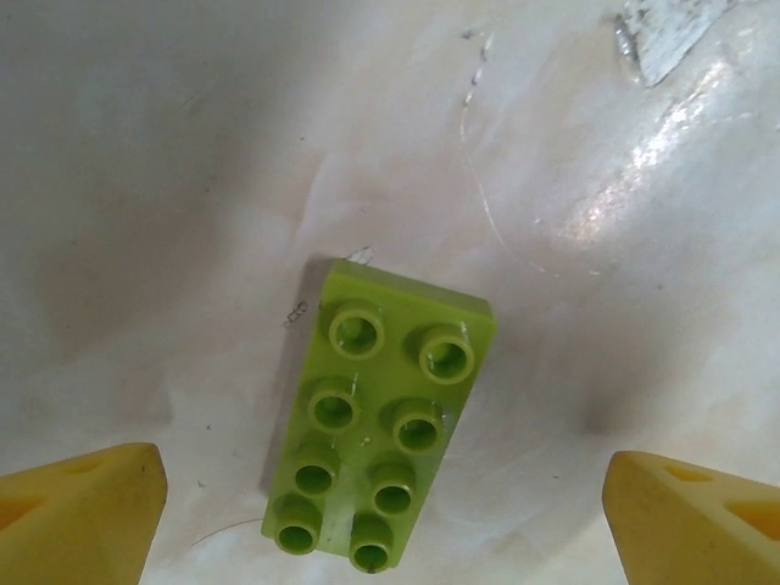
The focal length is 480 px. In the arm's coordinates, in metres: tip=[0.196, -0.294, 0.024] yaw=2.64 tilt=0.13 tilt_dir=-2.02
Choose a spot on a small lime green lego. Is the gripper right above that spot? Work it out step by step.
Small lime green lego: pixel (399, 346)
Going straight down, the gripper lands at: (386, 471)
Error right in the picture ~ 0.002 m
Error up in the picture ~ 0.026 m
Picture right, in the arm's axes = (cos(yaw), sin(yaw)) = (cos(2.64), sin(2.64)) = (-0.877, 0.481)
Picture up, in the arm's axes = (-sin(yaw), cos(yaw)) = (-0.481, -0.877)
Move = error right * picture right + error up * picture up = 0.002 * (-0.877, 0.481) + 0.026 * (-0.481, -0.877) = (-0.014, -0.022) m
Goal = tip + move = (0.196, -0.294) + (-0.014, -0.022) = (0.182, -0.316) m
Length of the move = sqrt((-0.014)**2 + (-0.022)**2) = 0.026 m
Lined up (within 0.02 m)? 0.026 >= 0.02, so no
